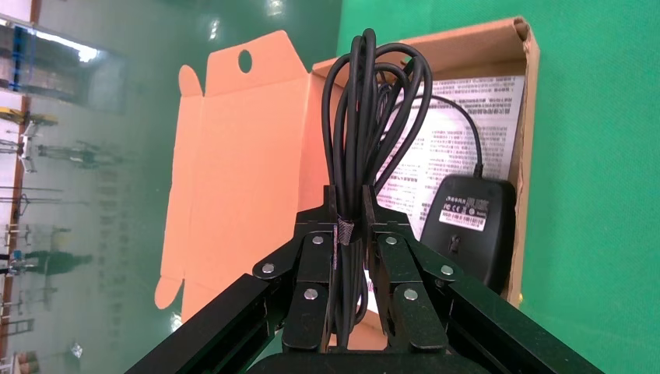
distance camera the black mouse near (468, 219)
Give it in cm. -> around 22.0 cm
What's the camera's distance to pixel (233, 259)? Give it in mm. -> around 353 mm
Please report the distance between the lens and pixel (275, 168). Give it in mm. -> around 324 mm
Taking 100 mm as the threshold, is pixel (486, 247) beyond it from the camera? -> yes
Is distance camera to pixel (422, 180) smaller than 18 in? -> yes
